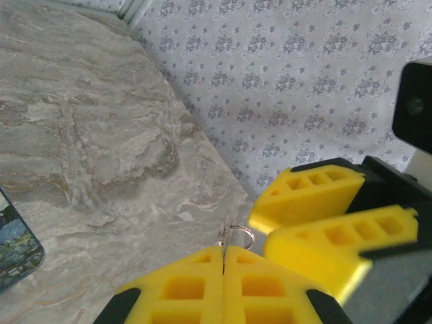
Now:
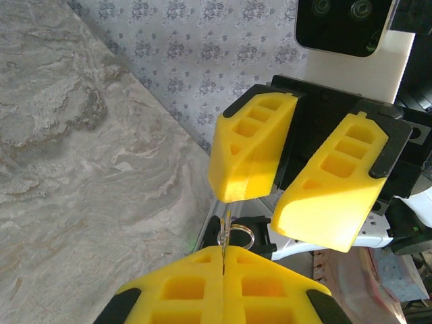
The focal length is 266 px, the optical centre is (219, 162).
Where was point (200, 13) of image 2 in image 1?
[272, 85]
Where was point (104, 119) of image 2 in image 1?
[175, 169]
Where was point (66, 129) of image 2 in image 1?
[143, 174]
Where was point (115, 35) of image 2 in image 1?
[194, 98]
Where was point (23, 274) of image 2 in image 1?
[85, 306]
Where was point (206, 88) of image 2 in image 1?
[270, 151]
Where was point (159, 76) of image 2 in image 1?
[226, 136]
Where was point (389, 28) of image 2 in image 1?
out of view
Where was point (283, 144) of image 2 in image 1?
moved
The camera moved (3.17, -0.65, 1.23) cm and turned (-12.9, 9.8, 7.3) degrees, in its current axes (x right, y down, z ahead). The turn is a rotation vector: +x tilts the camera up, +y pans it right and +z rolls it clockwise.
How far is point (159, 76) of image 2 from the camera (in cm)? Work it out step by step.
Match in image 1: (226, 136)
Lens distortion: small
Corrected for the turn = (226, 136) rotated by (12.9, -9.8, -7.3) degrees = (172, 75)
Shift in x = 172 - 159 = 13 px
Pixels from centre = 172 - 219 = -47 px
Depth = (focal length × move right - pixels from centre × move ahead) / shift = (266 × 3.17 - (-47) × 1.23) / 13 = (843.22 - (-57.81)) / 13 = 901.03 / 13 = 69.3 cm
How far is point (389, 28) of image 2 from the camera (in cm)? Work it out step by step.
Match in image 1: out of view, so can't triangulate
Depth ≈ 11.6 cm
